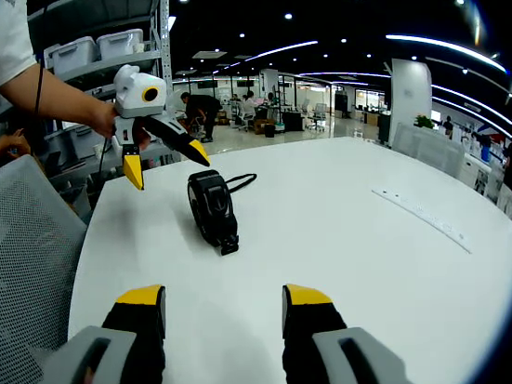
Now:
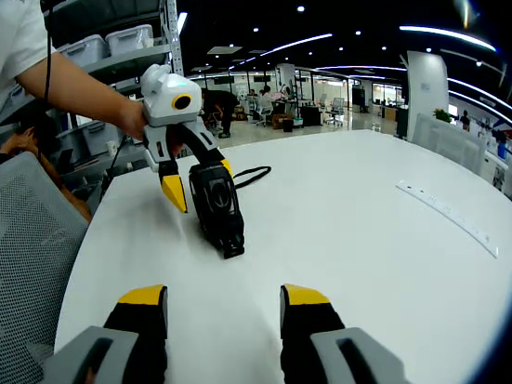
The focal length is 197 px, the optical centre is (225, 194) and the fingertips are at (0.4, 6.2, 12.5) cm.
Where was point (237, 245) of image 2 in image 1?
[233, 243]
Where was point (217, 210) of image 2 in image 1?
[216, 213]
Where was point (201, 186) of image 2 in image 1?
[200, 192]
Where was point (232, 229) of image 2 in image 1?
[228, 229]
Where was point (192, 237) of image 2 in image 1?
[190, 238]
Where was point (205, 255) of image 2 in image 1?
[203, 254]
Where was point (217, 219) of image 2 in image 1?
[215, 221]
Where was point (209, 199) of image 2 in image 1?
[209, 204]
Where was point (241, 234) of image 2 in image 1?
[235, 234]
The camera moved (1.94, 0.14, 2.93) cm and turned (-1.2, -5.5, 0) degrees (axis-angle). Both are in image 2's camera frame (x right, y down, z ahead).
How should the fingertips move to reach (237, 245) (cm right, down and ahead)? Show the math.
Match in image 1: (233, 243)
Lens distortion: small
Without the rotation = (233, 243) rotated by (1.2, 5.5, 0) degrees = (252, 239)
Parallax in x = 252 - 237 = 15 px
Pixels from centre = 252 - 225 = 27 px
Depth = (focal length · move right - pixels from centre · move ahead) / parallax = (197 · 1.94 - 27 · 2.93) / 15 = (382.18 - 79.11) / 15 = 303.07 / 15 = 20.2 cm
Right of the camera = (x - centre x) · depth / focal length = (237 - 225) · 20.2 / 197 = 1.2 cm
Down from the camera = (y - centre y) · depth / focal length = (245 - 194) · 20.2 / 197 = 5.2 cm
Offset = (right, down, depth) - fingertips = (1.2, 5.2, 20.2) - (0.4, 6.2, 12.5) = (0.8, -1.0, 7.7) cm
Between the fingers? no
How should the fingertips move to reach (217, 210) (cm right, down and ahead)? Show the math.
Match in image 1: (216, 213)
Lens distortion: small
Without the rotation = (216, 213) rotated by (1.2, 5.5, 0) degrees = (235, 209)
Parallax in x = 235 - 217 = 18 px
Pixels from centre = 235 - 225 = 10 px
Depth = (focal length · move right - pixels from centre · move ahead) / parallax = (197 · 1.94 - 10 · 2.93) / 18 = (382.18 - 29.3) / 18 = 352.88 / 18 = 19.6 cm
Right of the camera = (x - centre x) · depth / focal length = (217 - 225) · 19.6 / 197 = -0.8 cm
Down from the camera = (y - centre y) · depth / focal length = (210 - 194) · 19.6 / 197 = 1.6 cm
Offset = (right, down, depth) - fingertips = (-0.8, 1.6, 19.6) - (0.4, 6.2, 12.5) = (-1.2, -4.6, 7.1) cm
Between the fingers? no
